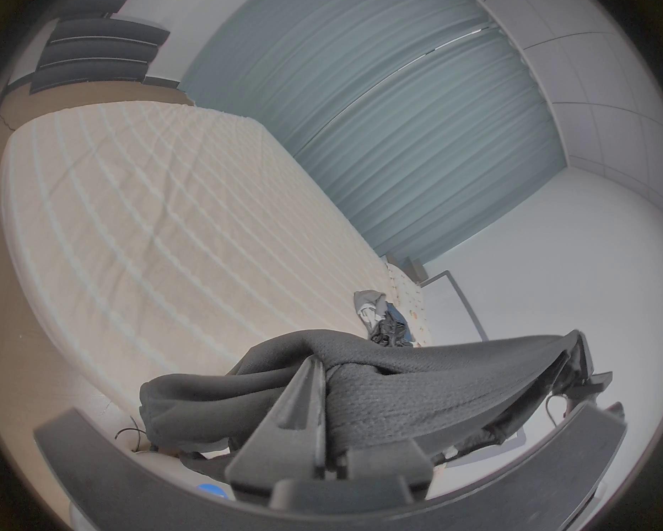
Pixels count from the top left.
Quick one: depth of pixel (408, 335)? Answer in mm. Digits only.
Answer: 847
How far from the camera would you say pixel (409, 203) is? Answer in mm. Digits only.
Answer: 1614
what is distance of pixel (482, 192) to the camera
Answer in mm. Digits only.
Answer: 1428
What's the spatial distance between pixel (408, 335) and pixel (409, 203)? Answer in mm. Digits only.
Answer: 1258
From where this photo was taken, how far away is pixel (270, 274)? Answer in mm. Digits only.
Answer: 485
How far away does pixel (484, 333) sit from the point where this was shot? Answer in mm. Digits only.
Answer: 982
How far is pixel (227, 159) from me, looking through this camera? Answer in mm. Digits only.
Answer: 578
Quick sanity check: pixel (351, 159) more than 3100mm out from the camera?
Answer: No.
